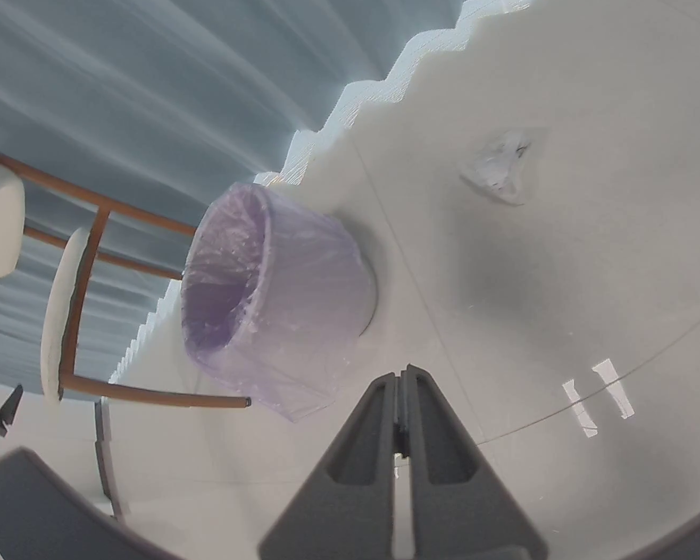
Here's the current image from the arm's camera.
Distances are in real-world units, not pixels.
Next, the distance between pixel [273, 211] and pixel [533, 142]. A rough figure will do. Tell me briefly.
Looks like 39cm.
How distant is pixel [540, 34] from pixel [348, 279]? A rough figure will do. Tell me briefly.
Roughly 60cm in a straight line.
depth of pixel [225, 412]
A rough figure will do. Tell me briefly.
Its depth is about 74cm.
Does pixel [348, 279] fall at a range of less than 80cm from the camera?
yes
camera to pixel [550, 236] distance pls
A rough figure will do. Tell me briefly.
30cm.
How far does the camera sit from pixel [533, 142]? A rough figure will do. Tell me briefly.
It's about 32cm away.
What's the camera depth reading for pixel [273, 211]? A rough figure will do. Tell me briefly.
The camera is 29cm from pixel [273, 211].
